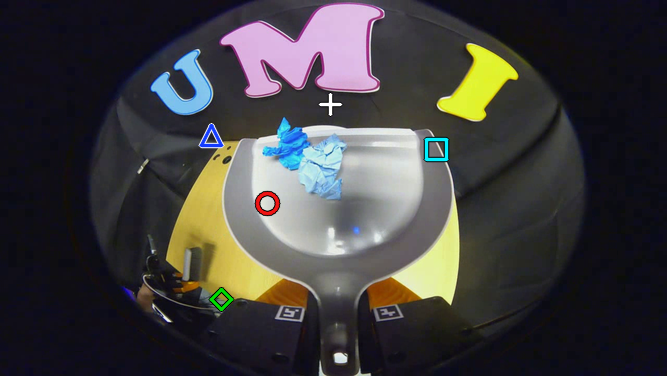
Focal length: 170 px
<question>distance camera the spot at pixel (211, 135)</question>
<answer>52.1 cm</answer>
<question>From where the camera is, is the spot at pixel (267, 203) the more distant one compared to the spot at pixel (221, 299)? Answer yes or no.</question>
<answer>no</answer>
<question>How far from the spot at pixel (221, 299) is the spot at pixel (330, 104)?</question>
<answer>65.8 cm</answer>
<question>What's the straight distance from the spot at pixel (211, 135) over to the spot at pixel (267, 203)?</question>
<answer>64.6 cm</answer>
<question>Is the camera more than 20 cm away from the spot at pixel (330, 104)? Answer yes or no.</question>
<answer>yes</answer>
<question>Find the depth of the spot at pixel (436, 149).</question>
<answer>13.5 cm</answer>
